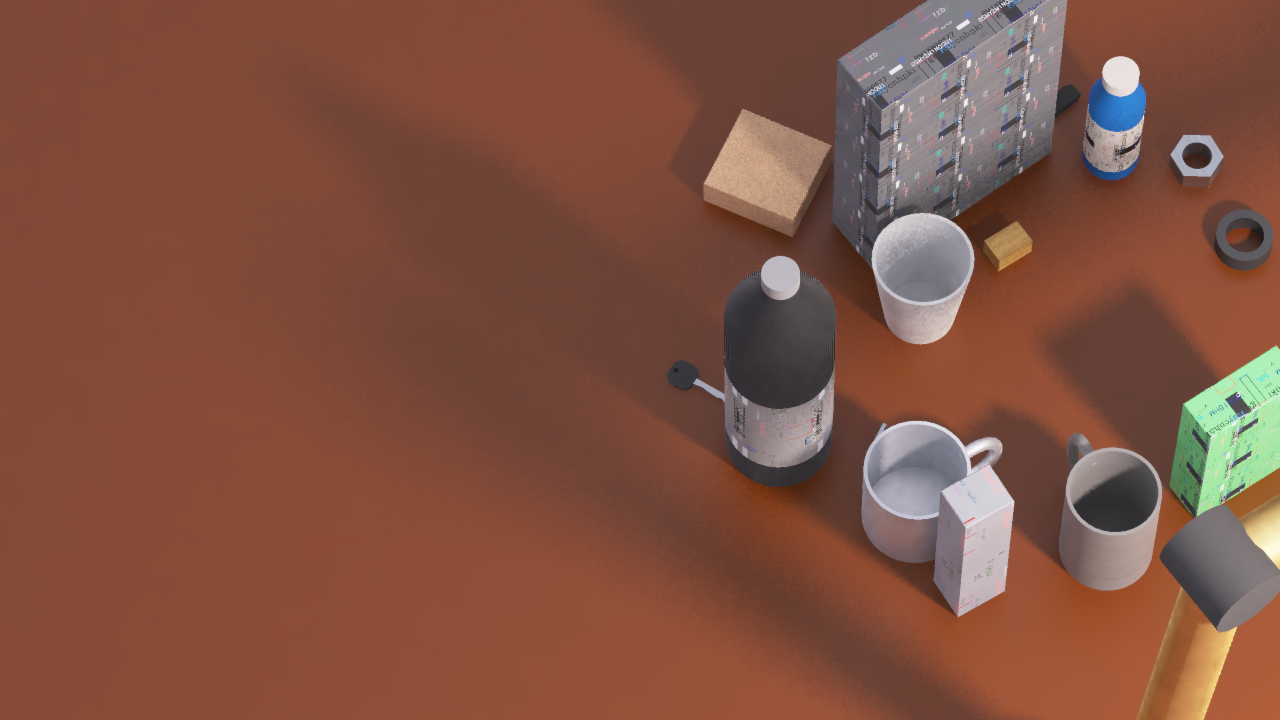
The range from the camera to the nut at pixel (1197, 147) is four hundred seventy-one centimetres.
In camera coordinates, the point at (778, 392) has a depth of four hundred forty-three centimetres.
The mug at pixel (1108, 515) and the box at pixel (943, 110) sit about thirty-six centimetres from each other.
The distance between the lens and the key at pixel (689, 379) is four hundred sixty-four centimetres.
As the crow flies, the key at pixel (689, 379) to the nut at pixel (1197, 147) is forty-seven centimetres.
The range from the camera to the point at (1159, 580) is four hundred fifty-six centimetres.
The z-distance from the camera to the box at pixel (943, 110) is four hundred forty-nine centimetres.
